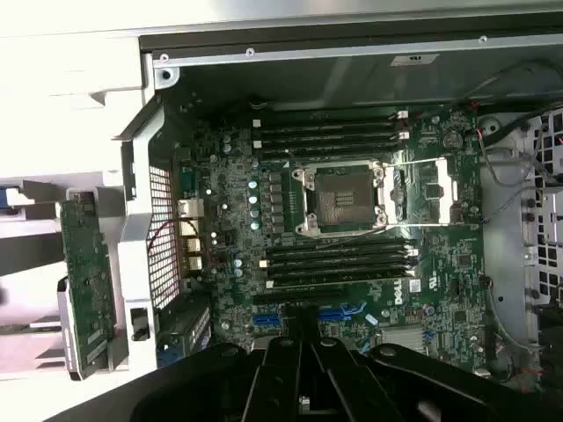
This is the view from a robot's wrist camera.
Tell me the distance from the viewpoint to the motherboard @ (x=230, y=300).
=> It's roughly 352 mm from the lens.
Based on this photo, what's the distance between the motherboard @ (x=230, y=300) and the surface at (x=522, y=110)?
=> Roughly 369 mm.
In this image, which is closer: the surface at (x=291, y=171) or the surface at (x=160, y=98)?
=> The surface at (x=160, y=98) is nearer the lens.
